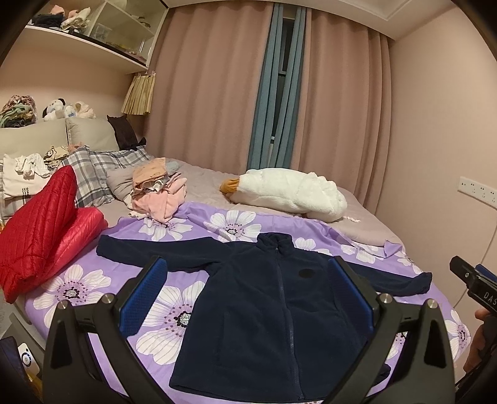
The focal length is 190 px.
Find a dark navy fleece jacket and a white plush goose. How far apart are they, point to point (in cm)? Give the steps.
Dark navy fleece jacket: pixel (264, 305), depth ≈ 37.0 cm
White plush goose: pixel (289, 193), depth ≈ 78.2 cm
Gap across the image ≈ 29.5 cm
Depth gap = 78.2 − 37.0 = 41.2 cm
Total distance = √(gap across the image² + depth gap²) = √(29.5² + 41.2²) = 50.7 cm
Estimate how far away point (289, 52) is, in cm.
116.4
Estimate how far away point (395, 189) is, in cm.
122.6
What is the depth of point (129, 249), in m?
0.473
